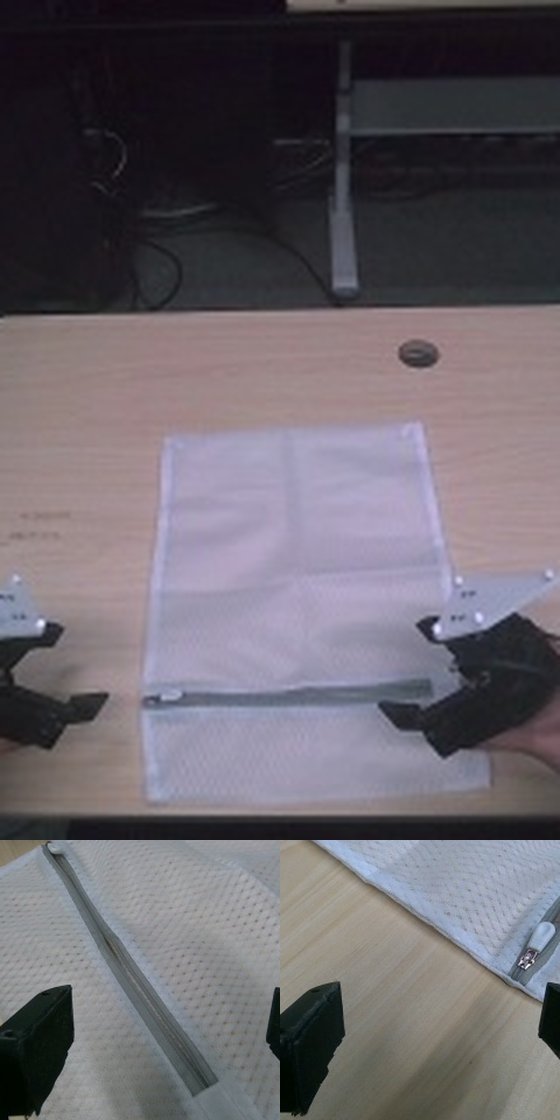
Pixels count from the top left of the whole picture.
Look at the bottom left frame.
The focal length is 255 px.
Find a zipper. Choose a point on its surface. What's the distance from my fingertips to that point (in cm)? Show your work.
Where the fingertips would meet: at (165, 994), depth ≈ 11.2 cm
Zipper: at (132, 972), depth ≈ 17.0 cm
Forward = object depth − fingertip depth = 17.0 − 11.2 = 5.8 cm
Right of the fingertips ≈ -1.8 cm
Down from the fingertips ≈ -1.1 cm
Total distance = √(forward² + right² + down²) = √(5.8² + (-1.8)² + (-1.1)²) = 6.2 cm
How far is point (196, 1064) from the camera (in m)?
0.14
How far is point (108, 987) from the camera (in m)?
0.17
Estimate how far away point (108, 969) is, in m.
0.17
